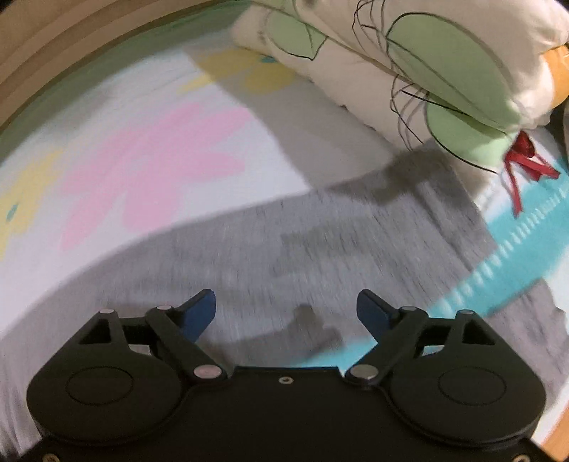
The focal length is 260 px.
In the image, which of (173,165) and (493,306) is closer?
(493,306)

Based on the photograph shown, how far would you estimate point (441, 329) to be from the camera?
82 mm

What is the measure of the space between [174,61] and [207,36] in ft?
0.442

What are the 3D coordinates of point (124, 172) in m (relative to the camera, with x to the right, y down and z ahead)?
(-0.250, -0.102, 0.335)

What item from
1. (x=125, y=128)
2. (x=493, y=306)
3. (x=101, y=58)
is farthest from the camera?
(x=101, y=58)

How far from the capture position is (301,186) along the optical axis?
11.51 inches

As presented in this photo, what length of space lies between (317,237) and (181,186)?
18.3 centimetres

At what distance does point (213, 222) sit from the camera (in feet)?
0.929

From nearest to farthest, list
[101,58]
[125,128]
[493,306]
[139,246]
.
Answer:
1. [493,306]
2. [139,246]
3. [125,128]
4. [101,58]

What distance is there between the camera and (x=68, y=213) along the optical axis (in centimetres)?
31.5

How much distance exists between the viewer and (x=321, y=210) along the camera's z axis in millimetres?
278

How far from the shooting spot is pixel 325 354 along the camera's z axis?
215 millimetres

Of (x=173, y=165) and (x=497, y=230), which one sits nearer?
(x=497, y=230)

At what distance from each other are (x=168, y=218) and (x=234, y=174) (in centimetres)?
9.6

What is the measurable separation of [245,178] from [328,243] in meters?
0.125

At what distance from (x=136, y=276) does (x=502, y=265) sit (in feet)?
1.357

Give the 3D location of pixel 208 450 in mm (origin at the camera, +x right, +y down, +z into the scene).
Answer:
(-15, 38, 35)

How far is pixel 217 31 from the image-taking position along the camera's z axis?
1.759 feet

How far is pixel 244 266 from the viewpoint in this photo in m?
0.256

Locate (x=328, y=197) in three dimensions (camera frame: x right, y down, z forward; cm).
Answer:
(4.1, -4.5, 28.3)

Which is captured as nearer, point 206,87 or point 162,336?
point 162,336

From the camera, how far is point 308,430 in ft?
0.136

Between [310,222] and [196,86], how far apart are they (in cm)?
36.2
